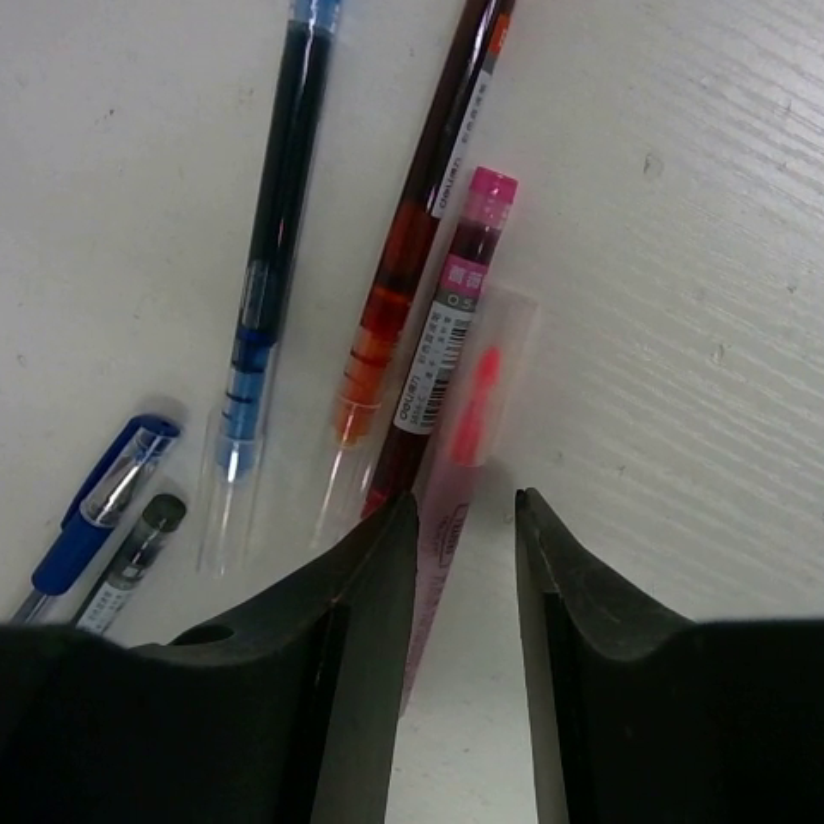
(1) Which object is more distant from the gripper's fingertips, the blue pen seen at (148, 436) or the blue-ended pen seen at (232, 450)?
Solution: blue pen
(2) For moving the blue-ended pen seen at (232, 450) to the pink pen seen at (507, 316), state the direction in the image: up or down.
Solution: up
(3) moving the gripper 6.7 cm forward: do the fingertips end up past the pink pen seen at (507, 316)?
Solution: yep
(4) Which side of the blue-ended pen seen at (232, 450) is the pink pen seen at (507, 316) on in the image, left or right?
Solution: right
